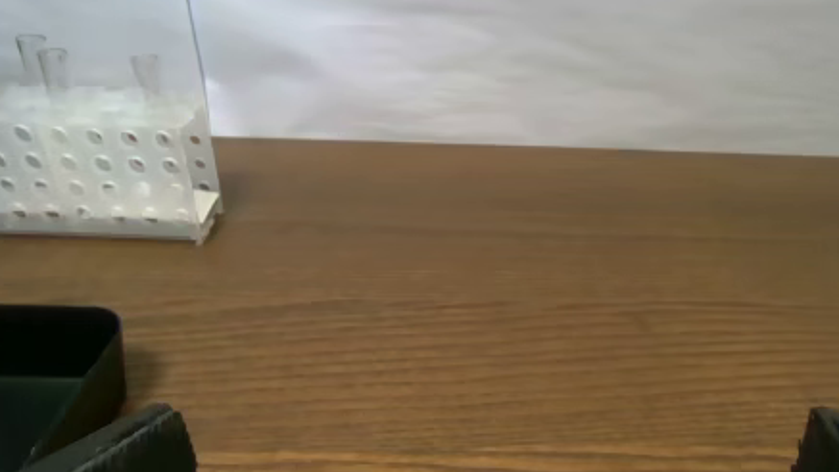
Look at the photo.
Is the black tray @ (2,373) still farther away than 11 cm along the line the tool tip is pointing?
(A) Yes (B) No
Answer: A
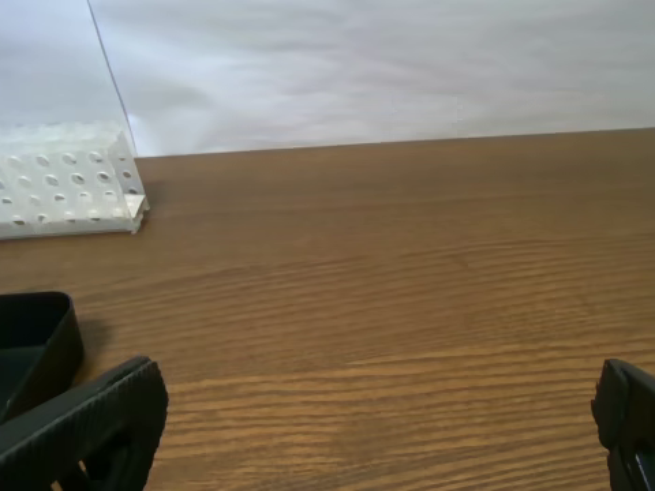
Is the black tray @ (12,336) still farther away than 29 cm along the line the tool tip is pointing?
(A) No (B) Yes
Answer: A
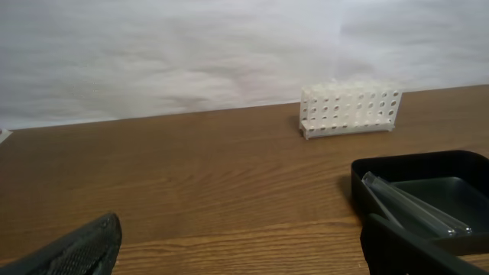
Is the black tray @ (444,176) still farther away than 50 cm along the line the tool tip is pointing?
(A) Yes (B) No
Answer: B
